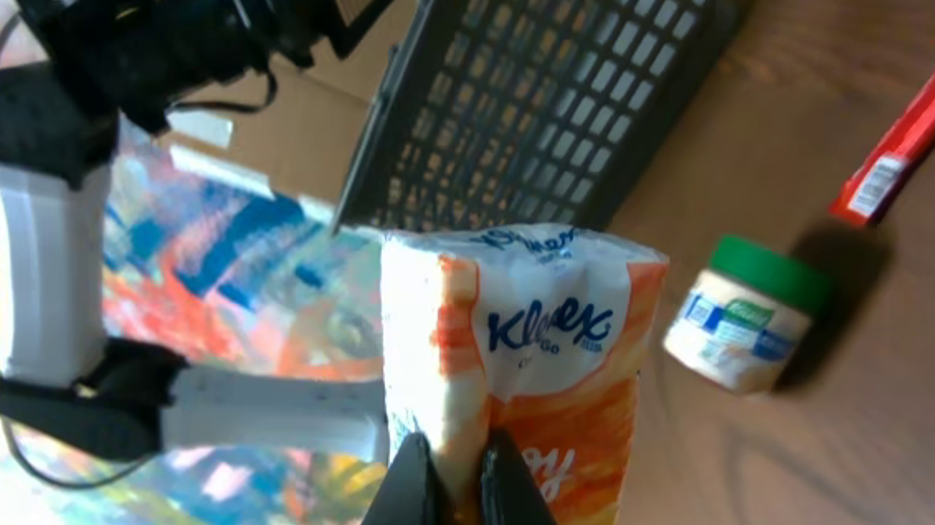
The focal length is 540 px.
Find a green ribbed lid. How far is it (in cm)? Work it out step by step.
Pixel: (775, 274)
Endpoints: (763, 292), (780, 255)
Size in pixels = sqrt((780 - 763)**2 + (292 - 255)**2) = 41 px
True size ~ 2.3 cm
Depth = focal length * true size / size in pixels = 540 * 2.3 / 41 = 30.3 cm
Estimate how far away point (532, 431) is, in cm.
9.2
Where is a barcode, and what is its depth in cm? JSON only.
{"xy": [886, 174], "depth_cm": 30.3}
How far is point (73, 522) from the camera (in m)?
1.37
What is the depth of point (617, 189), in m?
0.57
